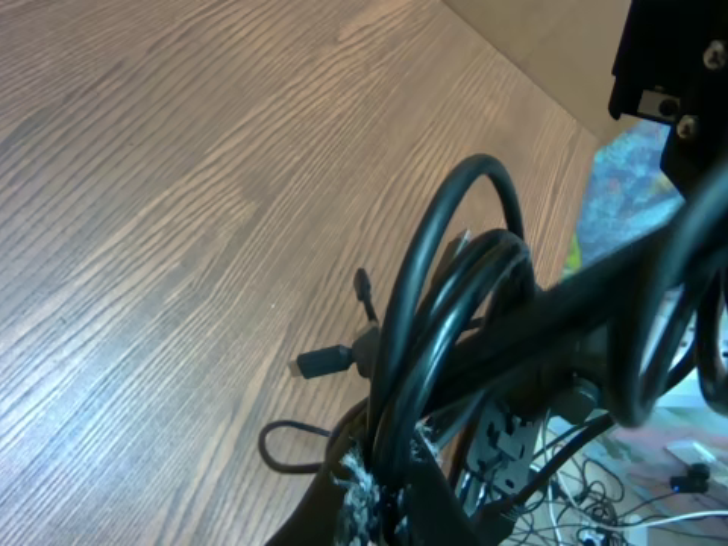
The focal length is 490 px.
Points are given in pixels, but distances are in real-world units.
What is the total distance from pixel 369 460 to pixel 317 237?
43.5cm

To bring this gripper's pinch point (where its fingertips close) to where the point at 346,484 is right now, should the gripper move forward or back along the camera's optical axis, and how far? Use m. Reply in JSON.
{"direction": "back", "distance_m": 0.027}

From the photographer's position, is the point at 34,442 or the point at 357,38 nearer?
the point at 34,442

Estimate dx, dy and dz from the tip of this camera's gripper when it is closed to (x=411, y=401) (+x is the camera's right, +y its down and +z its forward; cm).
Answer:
(0.5, -1.1, -0.8)

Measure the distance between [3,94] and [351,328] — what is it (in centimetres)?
36.2

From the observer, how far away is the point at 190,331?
16.40 inches

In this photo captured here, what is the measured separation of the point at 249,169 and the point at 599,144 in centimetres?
63.4

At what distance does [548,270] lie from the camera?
2.106ft

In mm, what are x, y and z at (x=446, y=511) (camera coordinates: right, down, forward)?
(10, 30, 61)

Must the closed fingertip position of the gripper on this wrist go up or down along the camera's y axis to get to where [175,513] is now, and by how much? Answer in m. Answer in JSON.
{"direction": "down", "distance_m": 0.139}

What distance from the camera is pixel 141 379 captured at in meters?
0.39

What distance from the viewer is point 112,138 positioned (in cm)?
45.7

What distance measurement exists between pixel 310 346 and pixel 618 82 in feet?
1.13

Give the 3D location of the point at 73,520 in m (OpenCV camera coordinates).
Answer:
(-0.193, 0.165, 0.335)

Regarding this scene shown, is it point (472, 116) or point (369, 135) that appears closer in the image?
point (369, 135)

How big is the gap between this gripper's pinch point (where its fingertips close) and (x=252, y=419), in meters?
0.34

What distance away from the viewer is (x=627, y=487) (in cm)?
161.7

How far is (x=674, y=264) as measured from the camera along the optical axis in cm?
7.9

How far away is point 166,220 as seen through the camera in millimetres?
447

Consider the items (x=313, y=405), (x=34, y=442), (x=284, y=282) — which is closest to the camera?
(x=34, y=442)

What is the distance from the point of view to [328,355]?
45.5 cm

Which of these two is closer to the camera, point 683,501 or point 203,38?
point 203,38

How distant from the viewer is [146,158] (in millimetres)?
463

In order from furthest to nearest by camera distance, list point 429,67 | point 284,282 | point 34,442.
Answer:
point 429,67 > point 284,282 > point 34,442

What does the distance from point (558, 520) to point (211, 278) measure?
1435 mm

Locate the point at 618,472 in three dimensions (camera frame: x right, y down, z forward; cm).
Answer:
(86.1, 67.6, 161.4)

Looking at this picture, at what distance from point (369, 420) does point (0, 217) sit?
418 mm
